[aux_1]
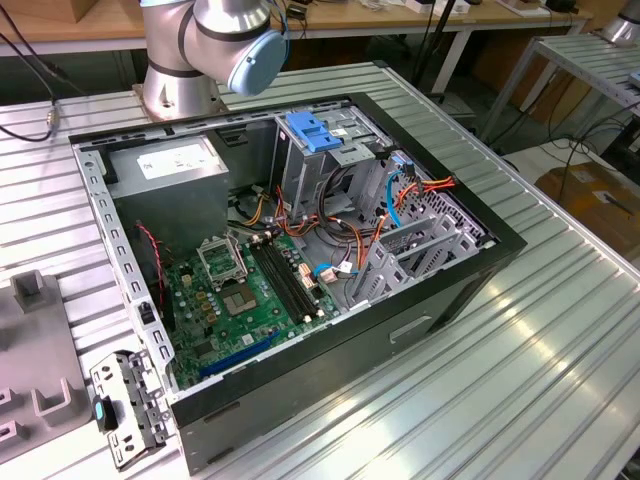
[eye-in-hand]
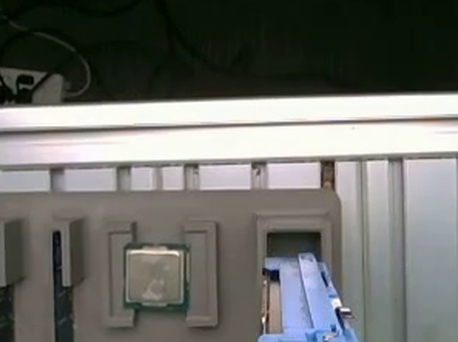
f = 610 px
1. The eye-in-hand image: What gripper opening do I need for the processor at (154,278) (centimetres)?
3.5
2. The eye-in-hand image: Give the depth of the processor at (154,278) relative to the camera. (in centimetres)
33.9
